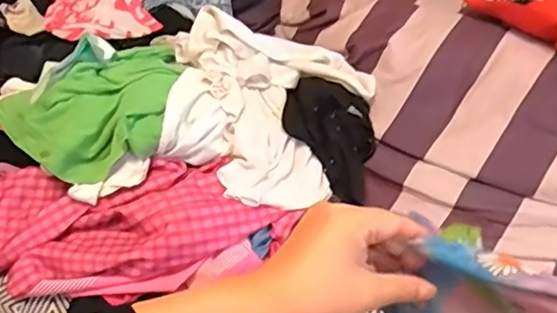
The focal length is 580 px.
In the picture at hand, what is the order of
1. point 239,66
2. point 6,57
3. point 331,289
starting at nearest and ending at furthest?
point 331,289
point 239,66
point 6,57

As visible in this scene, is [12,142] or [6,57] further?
[6,57]

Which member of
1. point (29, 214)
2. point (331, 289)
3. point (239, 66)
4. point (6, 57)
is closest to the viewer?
point (331, 289)

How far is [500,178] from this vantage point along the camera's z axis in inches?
38.84

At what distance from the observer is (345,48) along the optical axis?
113.7 cm

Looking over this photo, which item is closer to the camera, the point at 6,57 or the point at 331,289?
the point at 331,289

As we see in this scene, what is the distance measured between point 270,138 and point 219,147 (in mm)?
87

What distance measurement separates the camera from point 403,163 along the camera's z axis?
106.2 cm

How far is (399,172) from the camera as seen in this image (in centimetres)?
106.1

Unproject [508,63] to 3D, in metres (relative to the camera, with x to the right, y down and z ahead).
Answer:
(0.376, -0.152, 1.026)

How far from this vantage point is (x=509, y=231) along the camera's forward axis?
972 mm

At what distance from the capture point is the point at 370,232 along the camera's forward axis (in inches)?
16.24

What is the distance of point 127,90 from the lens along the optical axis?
967 millimetres

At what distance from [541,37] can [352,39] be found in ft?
1.042

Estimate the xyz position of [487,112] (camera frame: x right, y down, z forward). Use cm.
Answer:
(34.4, -7.0, 101.9)

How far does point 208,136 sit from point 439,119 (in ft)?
1.332

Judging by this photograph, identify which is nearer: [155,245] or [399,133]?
[155,245]

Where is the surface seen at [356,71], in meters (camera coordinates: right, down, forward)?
(0.139, -0.154, 1.102)

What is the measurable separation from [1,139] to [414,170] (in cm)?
75.6

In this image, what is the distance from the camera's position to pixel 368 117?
1.075 metres

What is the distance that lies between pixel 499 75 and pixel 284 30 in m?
0.501

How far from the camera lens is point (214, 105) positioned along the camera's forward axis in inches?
38.24

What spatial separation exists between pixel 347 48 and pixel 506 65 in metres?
0.277
